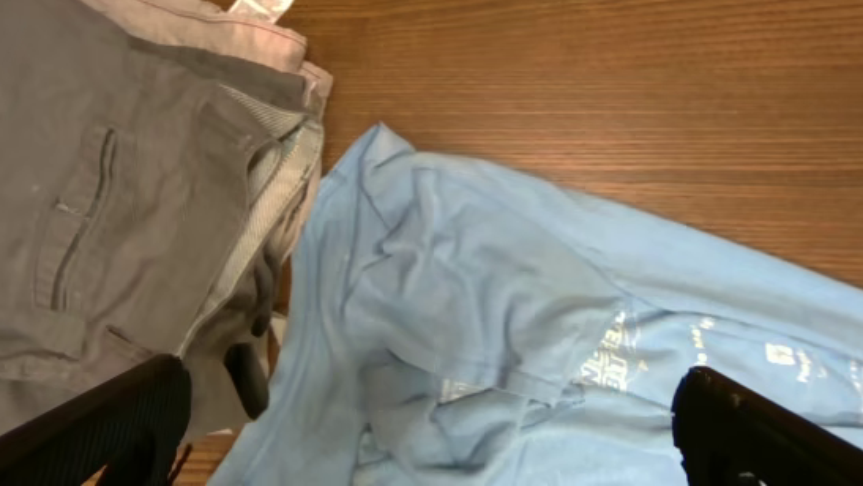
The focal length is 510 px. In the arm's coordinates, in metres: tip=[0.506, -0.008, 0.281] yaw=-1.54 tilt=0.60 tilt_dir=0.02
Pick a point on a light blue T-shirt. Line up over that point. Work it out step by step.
Light blue T-shirt: pixel (513, 310)
Where the gripper would land: (429, 305)
Error right in the image: about 0.062 m
Error up in the image: about -0.002 m
Image right, in the arm's axes = (cos(yaw), sin(yaw)) = (cos(-1.54), sin(-1.54)) = (0.031, -1.000)
Image up, in the arm's axes = (-sin(yaw), cos(yaw)) = (1.000, 0.031)
Move = error right * image right + error up * image up = 0.062 * (0.031, -1.000) + (-0.002) * (1.000, 0.031) = (0.000, -0.062) m
Goal = tip + move = (0.506, -0.008) + (0.000, -0.062) = (0.506, -0.070) m
Distance to move = sqrt(0.000^2 + (-0.062)^2) = 0.062 m
Lined up before the move (within 0.02 m)? 0.062 >= 0.02, so no
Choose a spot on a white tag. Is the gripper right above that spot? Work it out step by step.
White tag: pixel (264, 2)
Where the gripper would land: (429, 305)
Error right in the image: about -0.135 m
Error up in the image: about 0.235 m
Image right, in the arm's axes = (cos(yaw), sin(yaw)) = (cos(-1.54), sin(-1.54)) = (0.031, -1.000)
Image up, in the arm's axes = (-sin(yaw), cos(yaw)) = (1.000, 0.031)
Move = error right * image right + error up * image up = -0.135 * (0.031, -1.000) + 0.235 * (1.000, 0.031) = (0.231, 0.142) m
Goal = tip + move = (0.506, -0.008) + (0.231, 0.142) = (0.737, 0.134) m
Distance to move = sqrt(0.231^2 + 0.142^2) = 0.271 m
Lined up (within 0.02 m)? 0.271 >= 0.02, so no
